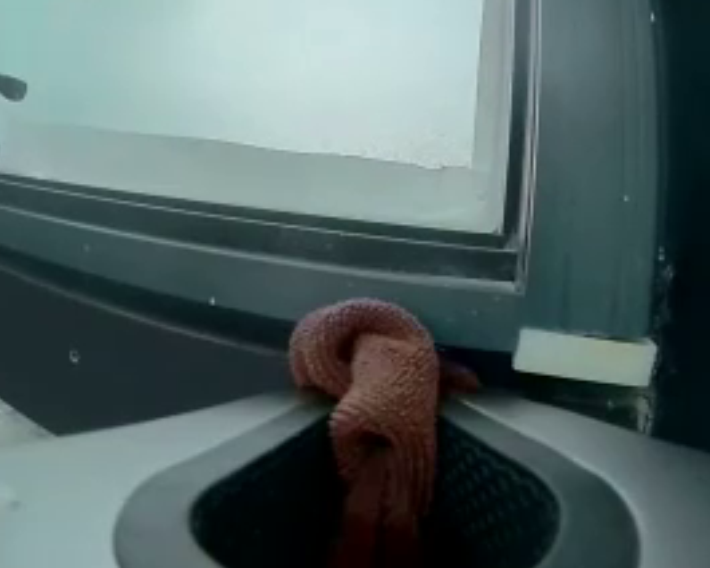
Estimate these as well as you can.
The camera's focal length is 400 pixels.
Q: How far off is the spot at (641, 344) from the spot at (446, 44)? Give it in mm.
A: approximately 157 mm
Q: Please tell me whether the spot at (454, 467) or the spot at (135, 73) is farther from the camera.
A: the spot at (135, 73)
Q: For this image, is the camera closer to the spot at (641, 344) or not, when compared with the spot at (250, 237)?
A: yes
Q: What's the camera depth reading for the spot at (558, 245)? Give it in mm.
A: approximately 83 mm
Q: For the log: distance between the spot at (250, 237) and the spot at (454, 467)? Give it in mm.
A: approximately 86 mm
